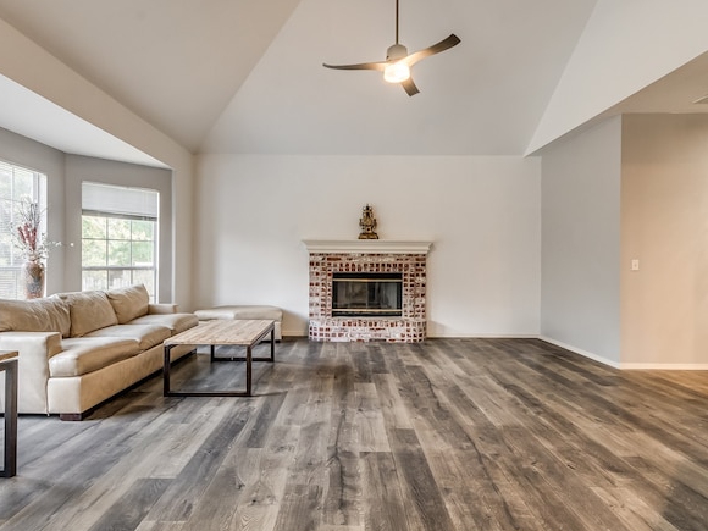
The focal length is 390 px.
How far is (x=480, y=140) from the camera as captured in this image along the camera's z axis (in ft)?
19.1

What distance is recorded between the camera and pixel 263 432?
2.56m

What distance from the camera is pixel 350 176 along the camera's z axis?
6131mm

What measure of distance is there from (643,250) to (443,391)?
9.27ft

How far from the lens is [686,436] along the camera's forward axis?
2533mm

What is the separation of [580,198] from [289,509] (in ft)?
16.3

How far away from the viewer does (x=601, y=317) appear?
4511 millimetres

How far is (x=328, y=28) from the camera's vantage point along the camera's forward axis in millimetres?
4409

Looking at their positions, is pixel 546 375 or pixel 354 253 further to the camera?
pixel 354 253

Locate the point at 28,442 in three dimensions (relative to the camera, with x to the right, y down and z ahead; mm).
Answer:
(-2035, 1109, 2407)

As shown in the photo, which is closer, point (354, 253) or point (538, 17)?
point (538, 17)

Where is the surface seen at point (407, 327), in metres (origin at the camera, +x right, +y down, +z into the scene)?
(0.80, 0.94, 5.76)

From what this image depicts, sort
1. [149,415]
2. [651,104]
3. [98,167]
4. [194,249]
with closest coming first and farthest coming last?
[149,415], [651,104], [98,167], [194,249]

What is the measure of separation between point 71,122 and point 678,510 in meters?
5.27

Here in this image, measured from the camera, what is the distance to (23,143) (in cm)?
425

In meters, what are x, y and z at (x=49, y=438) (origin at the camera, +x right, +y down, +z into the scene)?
(-1.95, 1.11, 2.47)

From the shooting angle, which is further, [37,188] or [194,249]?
[194,249]

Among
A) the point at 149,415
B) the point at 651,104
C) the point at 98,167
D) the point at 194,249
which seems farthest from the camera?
the point at 194,249

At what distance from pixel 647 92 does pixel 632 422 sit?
2969mm

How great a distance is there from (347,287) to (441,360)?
6.71ft

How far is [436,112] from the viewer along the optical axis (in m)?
5.39

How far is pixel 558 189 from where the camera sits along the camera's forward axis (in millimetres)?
5529

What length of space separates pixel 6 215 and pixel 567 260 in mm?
6739
